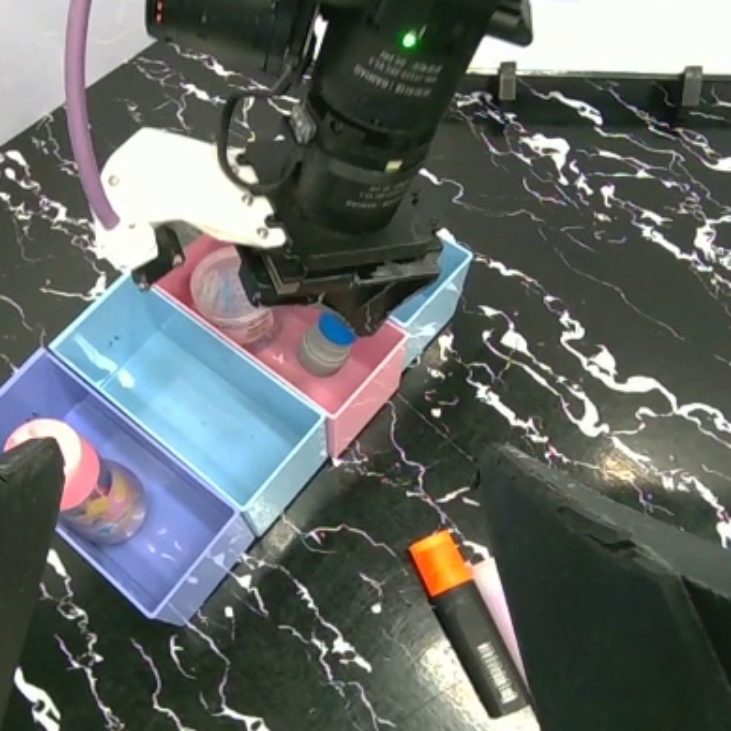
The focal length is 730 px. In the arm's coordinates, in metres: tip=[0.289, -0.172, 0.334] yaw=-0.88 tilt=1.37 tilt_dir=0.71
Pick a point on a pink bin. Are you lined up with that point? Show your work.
Pink bin: pixel (375, 385)
Going straight down, the gripper lands at: (324, 660)
Error right in the image: about 0.037 m
Error up in the image: about 0.152 m
Image right, in the arm's axes = (cos(yaw), sin(yaw)) = (cos(-0.88), sin(-0.88)) = (0.637, -0.771)
Image up, in the arm's axes = (-sin(yaw), cos(yaw)) = (0.771, 0.637)
Move = error right * image right + error up * image up = 0.037 * (0.637, -0.771) + 0.152 * (0.771, 0.637) = (0.141, 0.068) m
Goal = tip + move = (0.289, -0.172) + (0.141, 0.068) = (0.430, -0.104) m
Distance to move = sqrt(0.141^2 + 0.068^2) = 0.157 m
Lined up (within 0.02 m)? 0.157 >= 0.02, so no
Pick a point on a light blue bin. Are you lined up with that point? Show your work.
Light blue bin: pixel (430, 310)
Going straight down, the gripper lands at: (324, 660)
Error right in the image: about 0.074 m
Error up in the image: about 0.200 m
Image right, in the arm's axes = (cos(yaw), sin(yaw)) = (cos(-0.88), sin(-0.88)) = (0.637, -0.771)
Image up, in the arm's axes = (-sin(yaw), cos(yaw)) = (0.771, 0.637)
Move = error right * image right + error up * image up = 0.074 * (0.637, -0.771) + 0.200 * (0.771, 0.637) = (0.201, 0.070) m
Goal = tip + move = (0.289, -0.172) + (0.201, 0.070) = (0.490, -0.102) m
Distance to move = sqrt(0.201^2 + 0.070^2) = 0.213 m
Lined up (within 0.02 m)? 0.213 >= 0.02, so no
